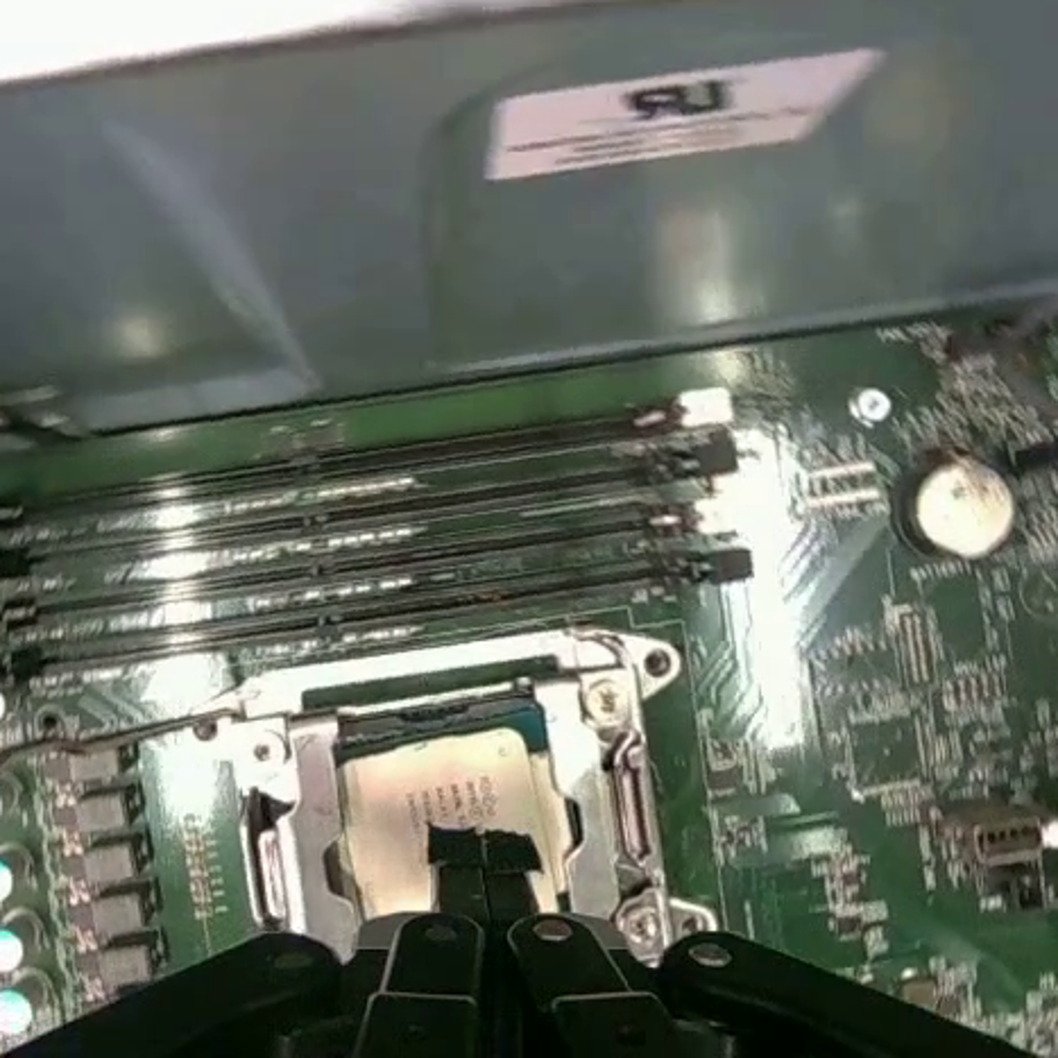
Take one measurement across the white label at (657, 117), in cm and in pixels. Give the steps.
True size ≈ 3.2 cm
Opposite edges: (492, 140), (849, 91)
Apparent size = √((849 − 492)² + (140 − 91)²) = 360 px
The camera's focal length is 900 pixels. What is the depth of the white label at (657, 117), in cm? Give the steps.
Depth = focal length × true size / apparent size = 900 × 3.2 / 360 = 8.0 cm
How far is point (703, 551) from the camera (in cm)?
18.5
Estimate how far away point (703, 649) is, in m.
0.190
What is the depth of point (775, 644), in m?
0.191
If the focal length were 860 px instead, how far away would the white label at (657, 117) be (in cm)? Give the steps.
Depth = focal length × true size / apparent size = 860 × 3.2 / 360 = 7.6 cm
